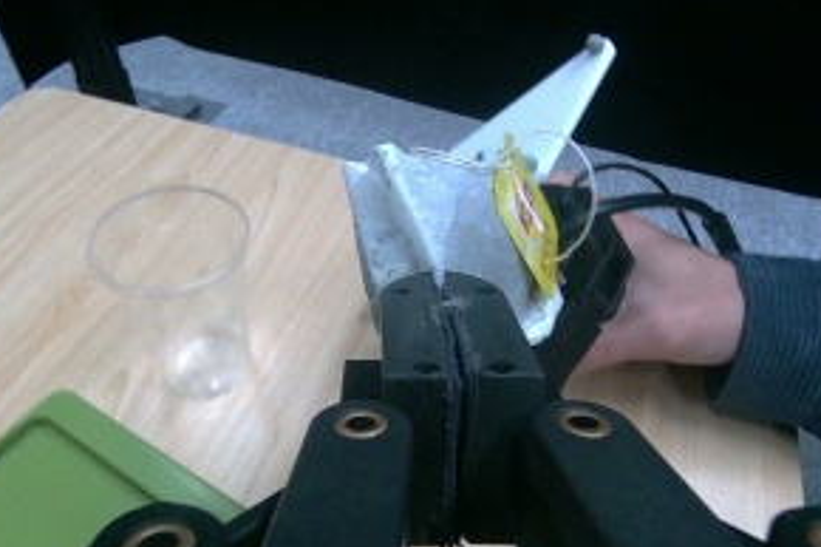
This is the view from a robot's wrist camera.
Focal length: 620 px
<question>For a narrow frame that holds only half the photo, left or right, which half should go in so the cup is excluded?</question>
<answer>right</answer>
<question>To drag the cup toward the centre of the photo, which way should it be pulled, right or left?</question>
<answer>right</answer>
